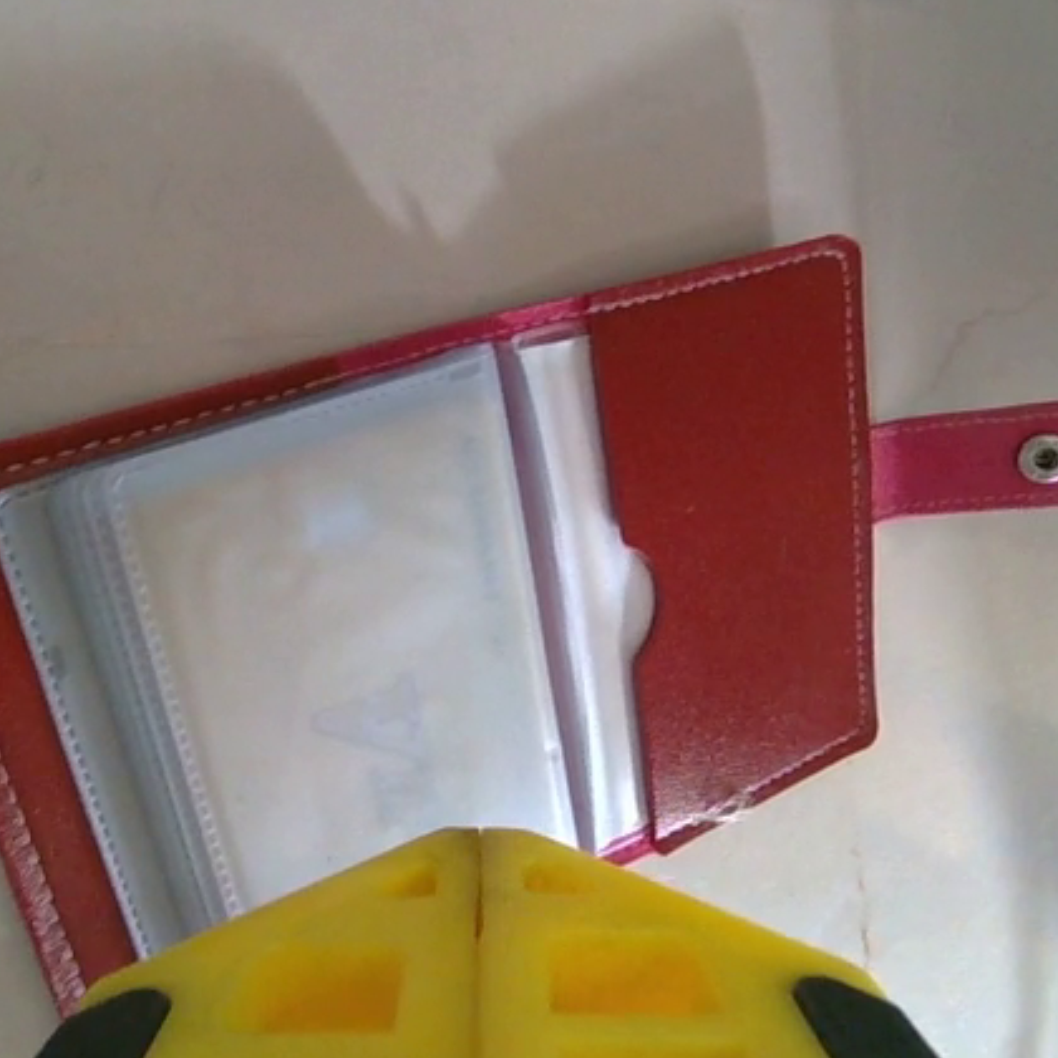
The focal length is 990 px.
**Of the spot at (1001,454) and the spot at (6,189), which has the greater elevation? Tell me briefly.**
The spot at (1001,454) is higher.

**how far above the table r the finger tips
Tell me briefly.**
The tips are 0.057 m up.

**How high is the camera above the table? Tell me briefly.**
It's 0.128 m up.

